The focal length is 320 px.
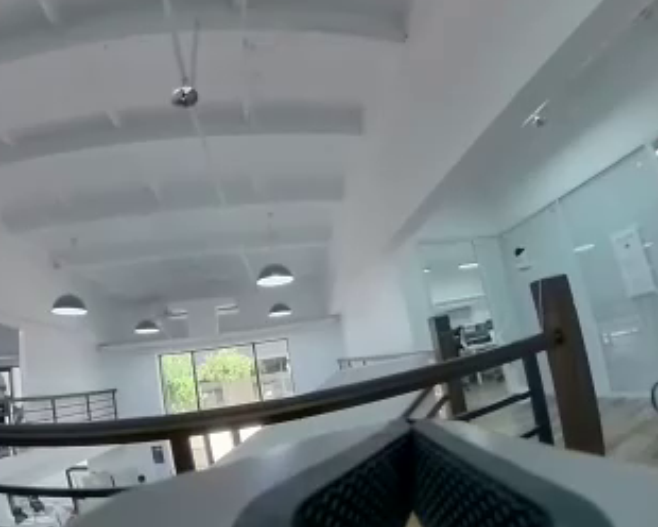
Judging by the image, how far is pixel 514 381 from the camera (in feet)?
12.296

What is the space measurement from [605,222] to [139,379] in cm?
828.5

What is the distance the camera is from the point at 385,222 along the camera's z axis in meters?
3.565

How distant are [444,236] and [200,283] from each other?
16.344 feet

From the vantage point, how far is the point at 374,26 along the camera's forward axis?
2.480m

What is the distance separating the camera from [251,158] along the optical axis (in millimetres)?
4455

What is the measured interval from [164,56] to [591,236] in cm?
488.4

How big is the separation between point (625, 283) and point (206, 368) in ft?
22.717

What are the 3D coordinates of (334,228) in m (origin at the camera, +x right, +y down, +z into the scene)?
(0.093, -0.691, 6.358)

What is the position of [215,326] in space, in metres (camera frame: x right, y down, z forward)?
(-2.361, 1.276, 6.645)

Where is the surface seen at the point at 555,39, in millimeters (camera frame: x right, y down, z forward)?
(966, -1043, 1029)

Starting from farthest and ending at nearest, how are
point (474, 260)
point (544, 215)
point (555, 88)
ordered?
point (474, 260) → point (544, 215) → point (555, 88)

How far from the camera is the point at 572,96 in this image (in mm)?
2661

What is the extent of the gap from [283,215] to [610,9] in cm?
535.3

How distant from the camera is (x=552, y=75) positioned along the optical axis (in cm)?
119.3

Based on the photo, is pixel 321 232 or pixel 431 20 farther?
pixel 321 232

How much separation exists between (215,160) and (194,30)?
7.132 ft

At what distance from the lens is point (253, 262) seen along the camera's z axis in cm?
673.6

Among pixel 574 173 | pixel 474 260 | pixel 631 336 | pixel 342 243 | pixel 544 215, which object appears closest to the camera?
pixel 631 336

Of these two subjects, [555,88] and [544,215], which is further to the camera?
[544,215]

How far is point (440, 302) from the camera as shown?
4403 mm

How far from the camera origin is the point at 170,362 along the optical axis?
628.7 centimetres

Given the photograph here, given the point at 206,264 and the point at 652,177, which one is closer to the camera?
the point at 652,177
